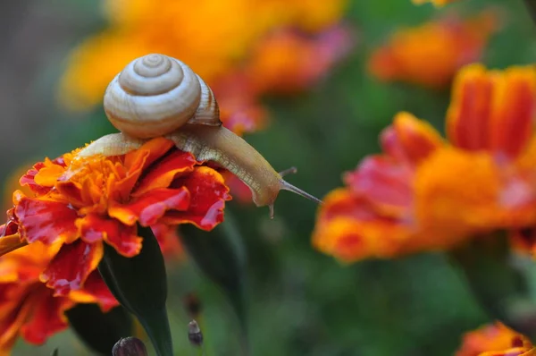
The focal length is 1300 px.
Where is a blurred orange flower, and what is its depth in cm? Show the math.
Position in the image: (433, 50)
Opposite edges: (371, 72), (498, 27)
Size in pixels = sqrt((498 - 371)^2 + (72 - 27)^2) = 135 px
True size ≈ 4.4 cm
Depth = focal length * true size / size in pixels = 1300 * 4.4 / 135 = 42.4 cm
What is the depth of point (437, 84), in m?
0.42
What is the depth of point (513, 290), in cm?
27.1
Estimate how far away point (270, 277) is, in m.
0.40
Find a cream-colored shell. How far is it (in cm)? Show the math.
Position in the image: (158, 97)
Opposite edges: (104, 97), (214, 98)
Size in pixels = sqrt((214 - 104)^2 + (98 - 97)^2) = 110 px
True size ≈ 2.0 cm
Depth = focal length * true size / size in pixels = 1300 * 2.0 / 110 = 23.6 cm
